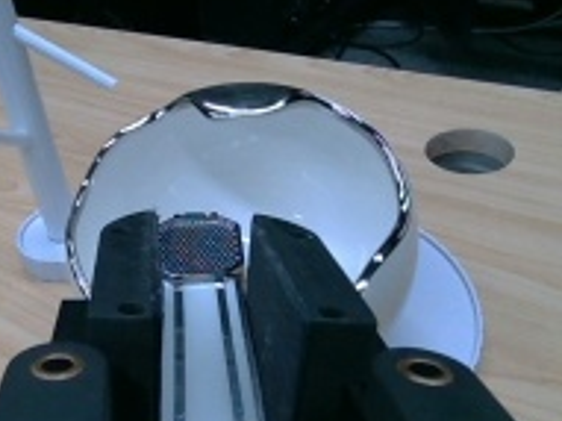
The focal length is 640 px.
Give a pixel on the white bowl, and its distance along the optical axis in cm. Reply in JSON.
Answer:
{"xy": [251, 184], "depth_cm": 30.9}

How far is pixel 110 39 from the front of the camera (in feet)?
2.00

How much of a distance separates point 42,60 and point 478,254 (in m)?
0.44

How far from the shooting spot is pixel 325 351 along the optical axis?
0.08 metres

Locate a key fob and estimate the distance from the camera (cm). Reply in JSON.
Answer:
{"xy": [207, 381], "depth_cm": 8.6}

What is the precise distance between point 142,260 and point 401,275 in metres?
0.16

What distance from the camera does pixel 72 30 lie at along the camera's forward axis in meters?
0.64

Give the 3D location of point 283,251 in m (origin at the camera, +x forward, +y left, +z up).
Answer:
(0.093, 0.000, -0.006)

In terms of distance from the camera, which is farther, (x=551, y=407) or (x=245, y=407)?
(x=551, y=407)

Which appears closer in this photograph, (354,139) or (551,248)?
(354,139)

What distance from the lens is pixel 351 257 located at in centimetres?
28.1

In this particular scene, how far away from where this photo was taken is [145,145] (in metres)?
0.28

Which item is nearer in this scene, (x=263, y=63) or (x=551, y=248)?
(x=551, y=248)

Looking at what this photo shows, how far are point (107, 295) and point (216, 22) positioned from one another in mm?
1572

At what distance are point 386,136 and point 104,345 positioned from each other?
1.249 feet

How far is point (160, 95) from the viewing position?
1.684 ft

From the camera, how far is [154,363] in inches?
3.05

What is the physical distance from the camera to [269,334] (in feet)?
0.29

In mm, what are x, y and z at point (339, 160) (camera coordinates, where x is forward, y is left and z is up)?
(276, -23, 20)
